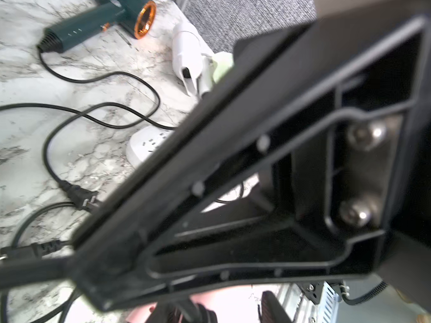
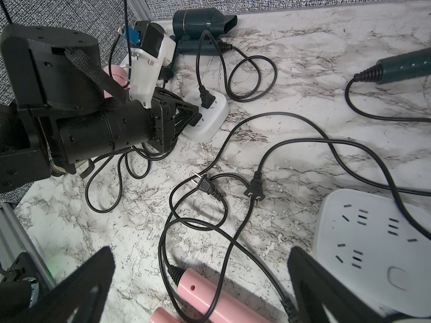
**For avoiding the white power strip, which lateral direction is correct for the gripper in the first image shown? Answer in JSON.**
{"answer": "right"}

